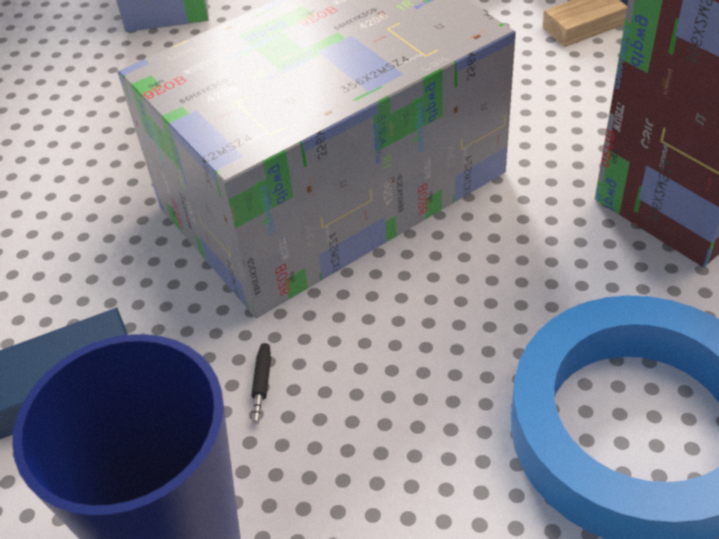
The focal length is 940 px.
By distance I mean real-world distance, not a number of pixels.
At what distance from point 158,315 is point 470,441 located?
16.5 centimetres

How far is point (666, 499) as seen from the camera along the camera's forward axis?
0.353m

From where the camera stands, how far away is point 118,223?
19.83 inches

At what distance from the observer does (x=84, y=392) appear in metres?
0.328

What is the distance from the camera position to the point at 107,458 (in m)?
0.350

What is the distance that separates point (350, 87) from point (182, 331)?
0.463 ft

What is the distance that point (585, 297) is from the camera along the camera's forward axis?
44.9cm

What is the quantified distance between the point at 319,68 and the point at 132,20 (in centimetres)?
23.7

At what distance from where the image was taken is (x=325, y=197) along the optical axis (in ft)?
1.411

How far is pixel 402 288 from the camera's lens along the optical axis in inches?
18.13

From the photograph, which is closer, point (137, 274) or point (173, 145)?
point (173, 145)

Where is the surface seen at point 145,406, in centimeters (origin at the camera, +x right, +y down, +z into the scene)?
(-7.9, 5.0, 34.5)

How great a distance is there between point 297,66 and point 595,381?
19.7 cm

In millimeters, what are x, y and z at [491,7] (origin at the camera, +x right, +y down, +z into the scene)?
(86, -171, 615)

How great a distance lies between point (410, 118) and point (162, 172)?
127 millimetres

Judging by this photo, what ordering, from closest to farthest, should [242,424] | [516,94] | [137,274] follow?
[242,424]
[137,274]
[516,94]

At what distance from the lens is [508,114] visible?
18.83 inches

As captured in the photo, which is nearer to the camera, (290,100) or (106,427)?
(106,427)

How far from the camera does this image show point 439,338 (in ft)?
1.441

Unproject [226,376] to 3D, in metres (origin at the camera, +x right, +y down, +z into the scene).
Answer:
(-0.061, 0.049, 0.432)

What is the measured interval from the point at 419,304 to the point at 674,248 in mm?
130

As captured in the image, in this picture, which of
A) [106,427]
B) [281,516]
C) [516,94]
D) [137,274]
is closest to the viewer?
[106,427]

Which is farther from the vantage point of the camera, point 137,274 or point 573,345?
point 137,274
